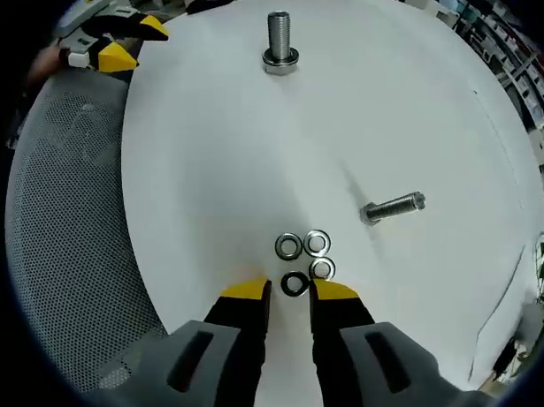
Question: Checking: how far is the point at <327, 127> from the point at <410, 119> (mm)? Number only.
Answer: 100

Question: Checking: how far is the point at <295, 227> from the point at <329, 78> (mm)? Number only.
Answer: 154

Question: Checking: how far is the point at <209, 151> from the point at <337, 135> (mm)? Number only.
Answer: 108

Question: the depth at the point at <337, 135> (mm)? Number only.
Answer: 142

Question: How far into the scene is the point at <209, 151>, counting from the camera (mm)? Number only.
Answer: 147

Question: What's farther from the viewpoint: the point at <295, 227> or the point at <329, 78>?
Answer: point at <329, 78>

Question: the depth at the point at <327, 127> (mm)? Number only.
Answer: 144

